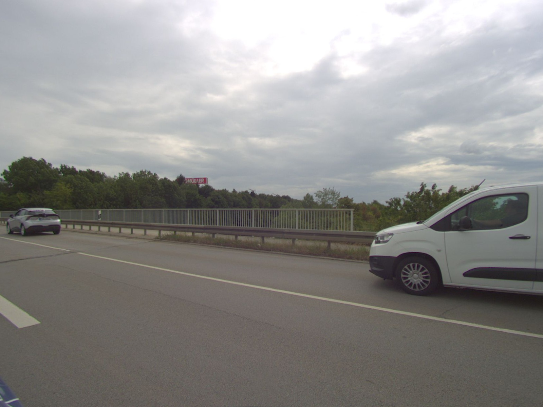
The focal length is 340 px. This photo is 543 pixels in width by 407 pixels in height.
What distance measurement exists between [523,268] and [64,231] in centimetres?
1991

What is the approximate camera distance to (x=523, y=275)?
4941 millimetres

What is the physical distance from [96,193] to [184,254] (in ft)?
203

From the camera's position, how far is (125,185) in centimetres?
7217

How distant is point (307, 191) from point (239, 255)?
36.0 metres

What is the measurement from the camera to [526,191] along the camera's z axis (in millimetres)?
5441

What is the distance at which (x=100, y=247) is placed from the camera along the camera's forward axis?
41.2 ft

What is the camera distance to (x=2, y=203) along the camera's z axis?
60011mm

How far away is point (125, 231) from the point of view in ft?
64.3

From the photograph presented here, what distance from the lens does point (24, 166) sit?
6739 cm

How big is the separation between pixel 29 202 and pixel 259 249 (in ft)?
229

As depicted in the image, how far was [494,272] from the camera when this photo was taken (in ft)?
16.9

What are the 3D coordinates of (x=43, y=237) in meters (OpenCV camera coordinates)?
(-11.33, 1.67, 16.25)

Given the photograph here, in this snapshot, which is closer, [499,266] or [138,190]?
[499,266]

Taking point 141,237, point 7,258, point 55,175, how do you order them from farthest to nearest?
point 55,175 → point 141,237 → point 7,258

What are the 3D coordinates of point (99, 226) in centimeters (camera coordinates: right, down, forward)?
(-1059, 140, 2036)

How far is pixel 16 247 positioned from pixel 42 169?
68.3 metres

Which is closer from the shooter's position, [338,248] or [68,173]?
[338,248]

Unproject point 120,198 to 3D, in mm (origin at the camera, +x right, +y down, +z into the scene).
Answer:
(-31603, -948, 69102)

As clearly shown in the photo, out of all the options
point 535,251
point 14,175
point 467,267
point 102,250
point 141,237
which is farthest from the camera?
point 14,175

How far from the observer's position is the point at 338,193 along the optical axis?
45.7 metres

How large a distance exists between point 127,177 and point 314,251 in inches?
2959

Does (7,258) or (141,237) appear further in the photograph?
(141,237)
